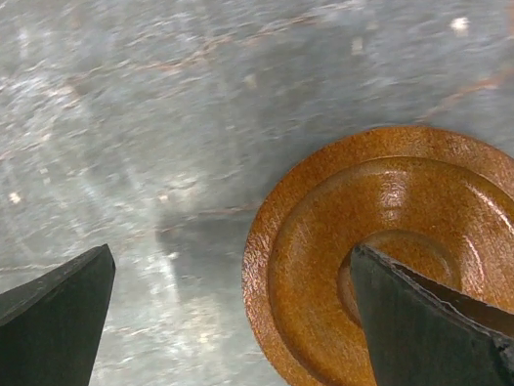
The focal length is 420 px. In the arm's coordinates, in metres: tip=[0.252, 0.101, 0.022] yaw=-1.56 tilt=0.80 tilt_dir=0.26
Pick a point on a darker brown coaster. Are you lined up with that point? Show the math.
Darker brown coaster: pixel (410, 190)
Where the gripper would land, going straight down: (241, 243)
Error right in the picture ≈ 0.060 m
Error up in the picture ≈ 0.023 m
Picture right, in the arm's axes = (cos(yaw), sin(yaw)) = (cos(-1.56), sin(-1.56)) = (0.011, -1.000)
Picture up, in the arm's axes = (-sin(yaw), cos(yaw)) = (1.000, 0.011)
Move = error right × picture right + error up × picture up = 0.060 × (0.011, -1.000) + 0.023 × (1.000, 0.011) = (0.024, -0.060) m
Target = tip + move = (0.252, 0.101) + (0.024, -0.060) = (0.276, 0.041) m
Length of the move = √(0.024² + (-0.060)²) = 0.065 m
Lined up (within 0.02 m)? 0.065 ≥ 0.02, so no
